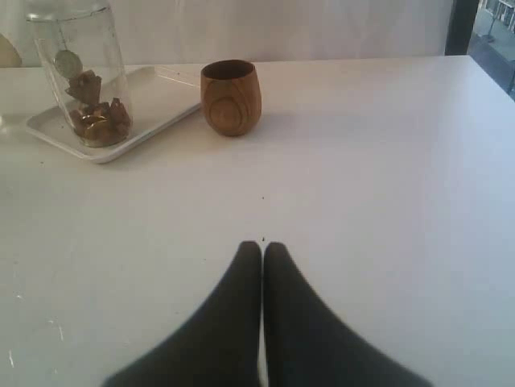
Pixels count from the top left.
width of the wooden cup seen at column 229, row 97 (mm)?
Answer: 71 millimeters
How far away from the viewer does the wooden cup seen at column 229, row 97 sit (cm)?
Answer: 44.3 centimeters
